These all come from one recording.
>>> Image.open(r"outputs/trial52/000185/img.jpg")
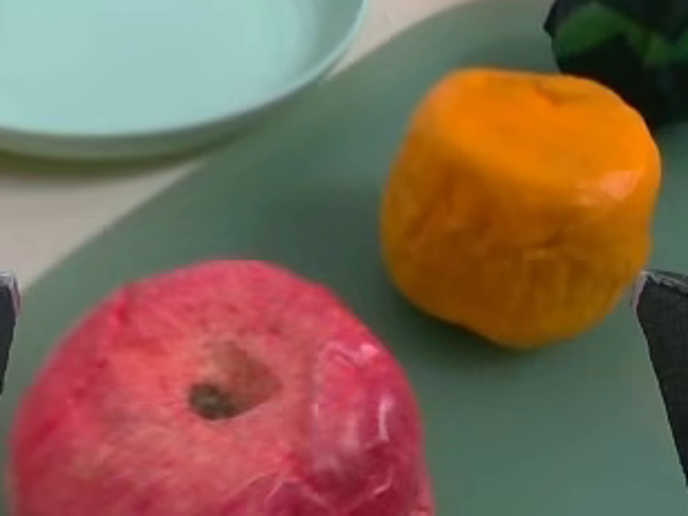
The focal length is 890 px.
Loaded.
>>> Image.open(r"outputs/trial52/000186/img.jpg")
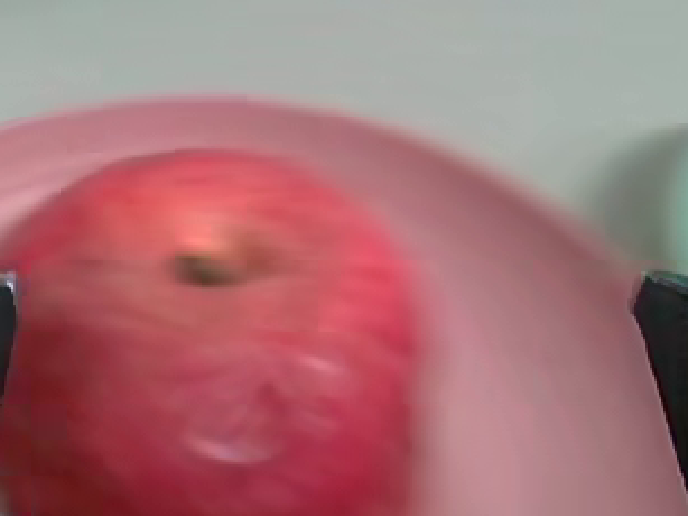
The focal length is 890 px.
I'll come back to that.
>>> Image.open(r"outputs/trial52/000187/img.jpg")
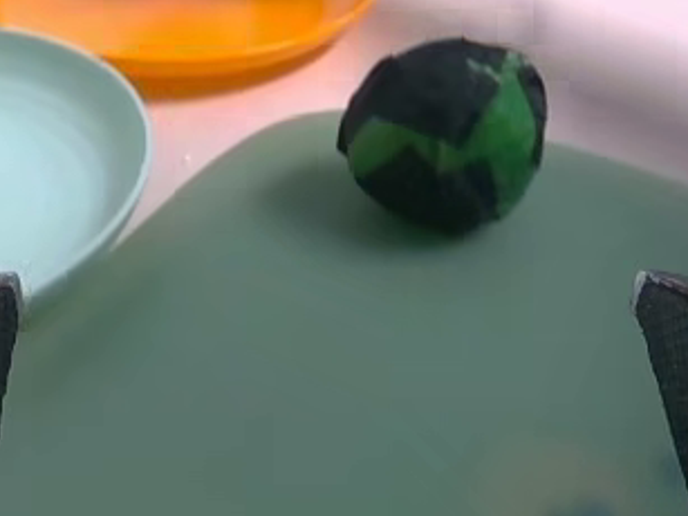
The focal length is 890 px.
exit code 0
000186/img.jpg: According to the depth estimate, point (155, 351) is 11 cm from the camera.
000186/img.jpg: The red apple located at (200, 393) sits 11 cm from the camera.
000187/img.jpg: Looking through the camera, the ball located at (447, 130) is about 26 cm away.
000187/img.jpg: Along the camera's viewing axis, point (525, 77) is 27 cm out.
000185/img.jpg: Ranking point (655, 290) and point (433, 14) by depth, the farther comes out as point (433, 14).
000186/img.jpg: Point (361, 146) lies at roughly 23 cm from the camera.
